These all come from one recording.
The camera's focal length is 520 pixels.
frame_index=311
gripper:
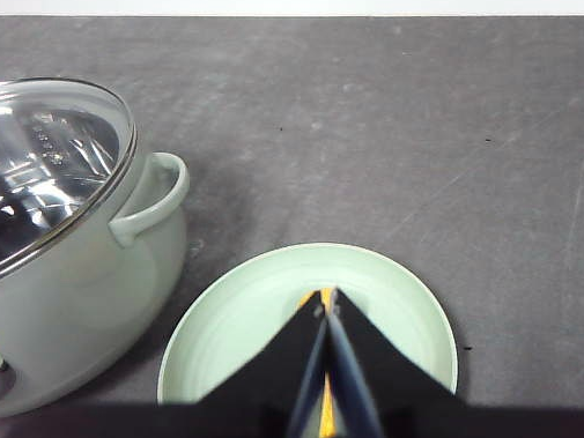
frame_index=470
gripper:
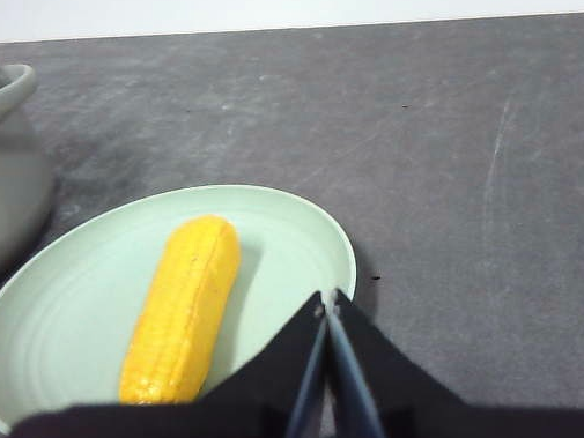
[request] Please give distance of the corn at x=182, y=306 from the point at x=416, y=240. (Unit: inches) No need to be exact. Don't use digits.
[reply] six inches
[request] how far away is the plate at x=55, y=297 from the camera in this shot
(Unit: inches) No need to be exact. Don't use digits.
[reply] thirteen inches
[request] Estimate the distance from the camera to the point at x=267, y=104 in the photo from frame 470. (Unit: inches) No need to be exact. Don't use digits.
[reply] twenty-two inches
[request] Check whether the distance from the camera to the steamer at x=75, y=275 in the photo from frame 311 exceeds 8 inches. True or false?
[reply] true
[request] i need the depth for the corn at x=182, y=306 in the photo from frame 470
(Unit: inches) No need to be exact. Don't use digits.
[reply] ten inches
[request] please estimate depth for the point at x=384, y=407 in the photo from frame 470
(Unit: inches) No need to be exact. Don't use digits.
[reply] three inches
